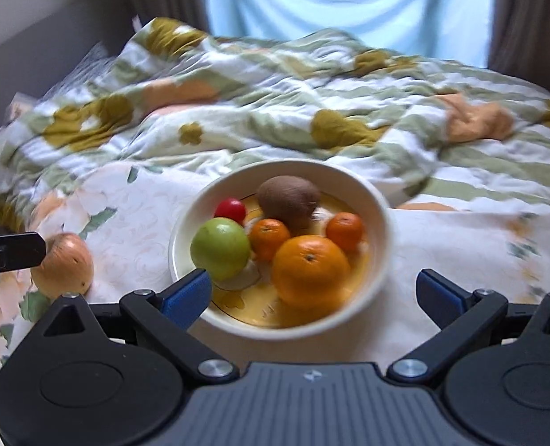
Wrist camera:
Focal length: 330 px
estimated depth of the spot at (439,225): 301 mm
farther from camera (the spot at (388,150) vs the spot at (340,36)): the spot at (340,36)
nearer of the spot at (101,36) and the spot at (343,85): the spot at (343,85)
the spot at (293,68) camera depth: 918 mm
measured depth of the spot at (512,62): 883 mm
